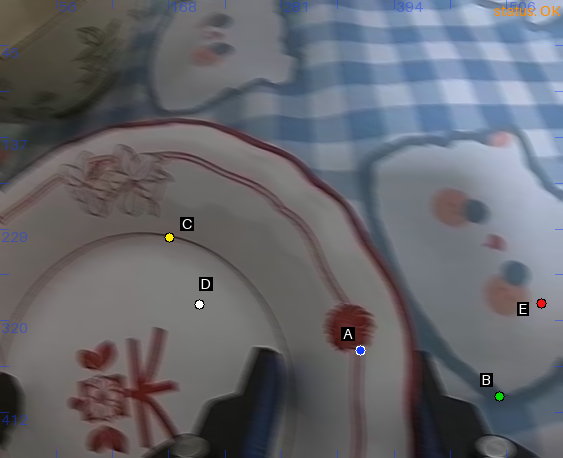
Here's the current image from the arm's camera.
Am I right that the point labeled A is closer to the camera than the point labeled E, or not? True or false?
true

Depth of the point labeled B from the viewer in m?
0.115

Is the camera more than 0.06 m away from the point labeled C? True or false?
true

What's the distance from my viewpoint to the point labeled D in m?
0.132

